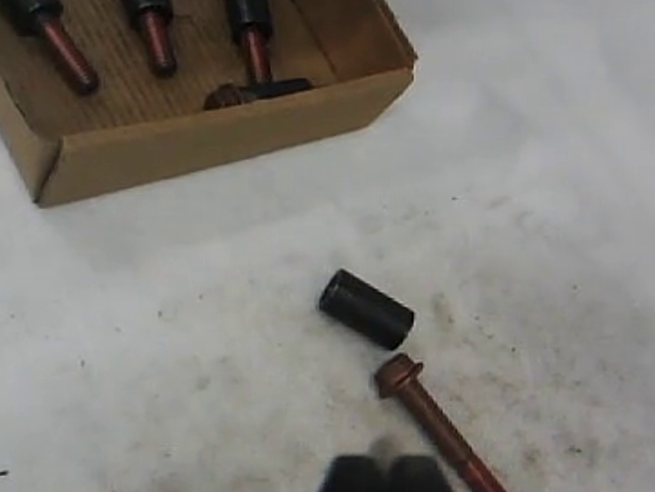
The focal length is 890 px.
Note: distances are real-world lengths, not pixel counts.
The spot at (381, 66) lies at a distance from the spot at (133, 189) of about 4.8 in.
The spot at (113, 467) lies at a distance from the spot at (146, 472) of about 0.4 in.
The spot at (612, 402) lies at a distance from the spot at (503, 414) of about 2.3 in.
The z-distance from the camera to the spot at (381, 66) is 15.1 in.
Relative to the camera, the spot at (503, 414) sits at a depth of 13.9 in.
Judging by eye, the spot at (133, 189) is 13.1 in from the camera.
